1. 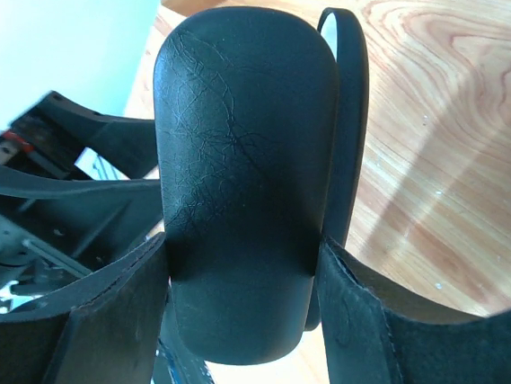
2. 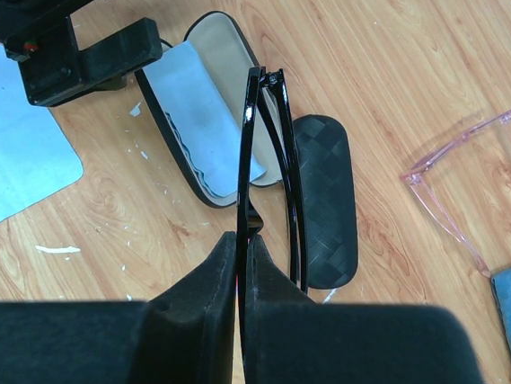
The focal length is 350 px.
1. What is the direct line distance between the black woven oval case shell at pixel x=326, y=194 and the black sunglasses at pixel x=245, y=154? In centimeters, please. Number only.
17.2
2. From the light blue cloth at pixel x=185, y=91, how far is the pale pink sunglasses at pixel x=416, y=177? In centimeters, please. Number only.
24.2
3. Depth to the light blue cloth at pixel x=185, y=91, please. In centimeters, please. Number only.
31.5
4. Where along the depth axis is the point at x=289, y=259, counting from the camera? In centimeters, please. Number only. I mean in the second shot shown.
33.2
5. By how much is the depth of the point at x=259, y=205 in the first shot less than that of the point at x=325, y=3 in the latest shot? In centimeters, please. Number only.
26.0
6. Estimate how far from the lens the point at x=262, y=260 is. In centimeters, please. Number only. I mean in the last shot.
10.9
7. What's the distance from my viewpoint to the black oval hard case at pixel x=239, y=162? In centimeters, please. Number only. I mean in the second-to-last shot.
11.2
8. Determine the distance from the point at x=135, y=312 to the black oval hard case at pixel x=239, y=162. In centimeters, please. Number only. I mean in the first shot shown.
5.4
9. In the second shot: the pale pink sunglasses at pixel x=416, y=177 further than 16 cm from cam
Yes
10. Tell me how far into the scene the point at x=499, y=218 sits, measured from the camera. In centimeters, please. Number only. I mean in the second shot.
39.4
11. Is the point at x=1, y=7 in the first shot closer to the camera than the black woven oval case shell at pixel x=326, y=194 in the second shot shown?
No
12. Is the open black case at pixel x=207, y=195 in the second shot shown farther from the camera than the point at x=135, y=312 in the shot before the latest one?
Yes
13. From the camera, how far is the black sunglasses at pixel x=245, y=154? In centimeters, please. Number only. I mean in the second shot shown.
15.2
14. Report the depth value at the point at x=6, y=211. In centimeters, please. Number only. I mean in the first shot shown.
19.1
